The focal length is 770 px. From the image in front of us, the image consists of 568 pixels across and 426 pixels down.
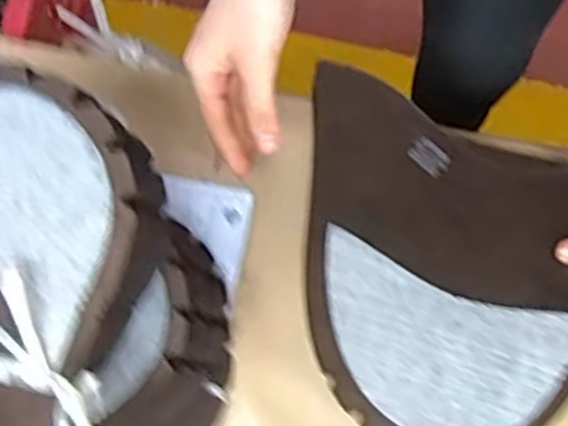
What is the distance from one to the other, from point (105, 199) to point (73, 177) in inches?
0.82

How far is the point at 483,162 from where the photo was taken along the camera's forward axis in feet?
1.639

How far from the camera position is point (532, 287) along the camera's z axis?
472mm

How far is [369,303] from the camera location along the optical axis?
463mm

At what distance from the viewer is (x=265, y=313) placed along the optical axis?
0.537 meters

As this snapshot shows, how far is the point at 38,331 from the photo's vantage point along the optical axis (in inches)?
14.91

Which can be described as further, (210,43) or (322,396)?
(322,396)

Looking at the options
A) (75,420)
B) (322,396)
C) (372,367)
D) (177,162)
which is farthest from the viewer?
(177,162)

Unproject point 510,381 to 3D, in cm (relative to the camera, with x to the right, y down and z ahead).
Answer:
(13.3, 10.0, 44.6)

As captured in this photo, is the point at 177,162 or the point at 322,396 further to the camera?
the point at 177,162

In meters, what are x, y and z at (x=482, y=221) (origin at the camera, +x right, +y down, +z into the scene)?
(0.124, 0.006, 0.483)

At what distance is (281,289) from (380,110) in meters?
0.140

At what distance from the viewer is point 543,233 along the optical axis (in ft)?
1.582

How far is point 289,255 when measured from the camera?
547mm

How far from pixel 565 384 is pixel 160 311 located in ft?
0.798

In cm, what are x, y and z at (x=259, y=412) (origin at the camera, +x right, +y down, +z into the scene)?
(-1.6, 13.7, 52.0)

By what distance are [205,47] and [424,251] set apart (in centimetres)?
18.0

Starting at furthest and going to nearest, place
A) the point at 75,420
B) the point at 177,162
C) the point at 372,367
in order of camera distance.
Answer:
the point at 177,162
the point at 372,367
the point at 75,420

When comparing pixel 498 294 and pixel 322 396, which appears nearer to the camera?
pixel 498 294

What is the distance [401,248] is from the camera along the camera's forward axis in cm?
47.4

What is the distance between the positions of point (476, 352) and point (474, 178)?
0.113m

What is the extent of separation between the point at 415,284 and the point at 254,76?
15.7 cm

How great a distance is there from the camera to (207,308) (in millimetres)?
496
